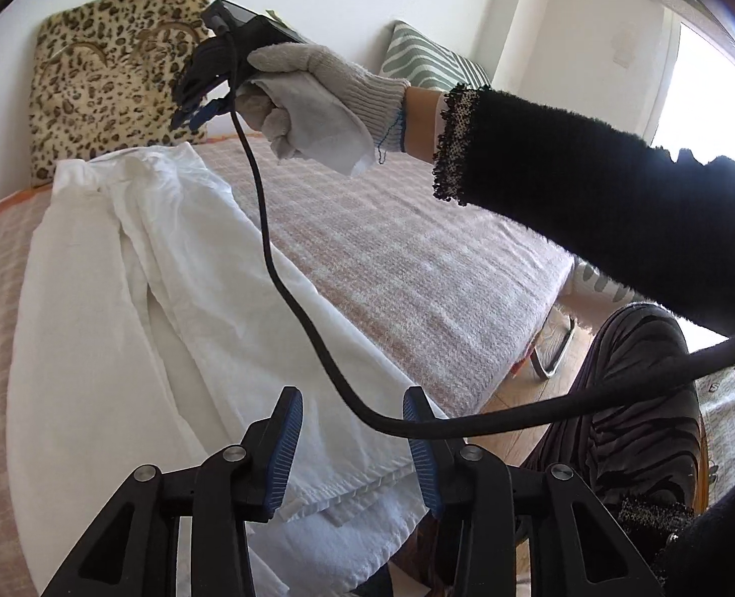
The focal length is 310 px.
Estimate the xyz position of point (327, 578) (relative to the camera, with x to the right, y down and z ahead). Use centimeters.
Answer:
(-1.6, 11.9, 9.0)

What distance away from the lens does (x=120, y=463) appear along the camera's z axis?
0.10 meters

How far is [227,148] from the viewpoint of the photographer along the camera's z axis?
0.44 meters

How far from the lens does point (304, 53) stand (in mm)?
180

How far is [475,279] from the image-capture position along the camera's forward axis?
1.087 ft

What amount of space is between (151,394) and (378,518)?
13.2cm

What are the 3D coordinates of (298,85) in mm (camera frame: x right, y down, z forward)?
(-49, -162, 189)

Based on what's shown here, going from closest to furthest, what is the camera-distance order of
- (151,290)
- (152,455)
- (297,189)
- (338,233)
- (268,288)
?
(152,455) < (151,290) < (268,288) < (338,233) < (297,189)

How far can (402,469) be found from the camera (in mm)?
140

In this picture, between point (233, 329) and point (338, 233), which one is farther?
point (338, 233)

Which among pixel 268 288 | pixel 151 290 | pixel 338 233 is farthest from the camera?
pixel 338 233

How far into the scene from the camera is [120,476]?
92 millimetres

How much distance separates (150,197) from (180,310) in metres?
0.14

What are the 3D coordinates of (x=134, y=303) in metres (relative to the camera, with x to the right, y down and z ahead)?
(-0.154, 0.001, 0.162)

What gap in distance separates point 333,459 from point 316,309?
0.345 feet

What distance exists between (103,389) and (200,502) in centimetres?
12.2

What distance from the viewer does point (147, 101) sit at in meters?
0.35

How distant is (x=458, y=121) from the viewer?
183 millimetres

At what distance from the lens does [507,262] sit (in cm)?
39.9

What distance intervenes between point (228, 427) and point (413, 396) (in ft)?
0.32

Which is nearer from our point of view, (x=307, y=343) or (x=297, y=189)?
(x=307, y=343)

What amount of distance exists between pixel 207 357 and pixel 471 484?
0.16 meters

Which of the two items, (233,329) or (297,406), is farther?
(233,329)
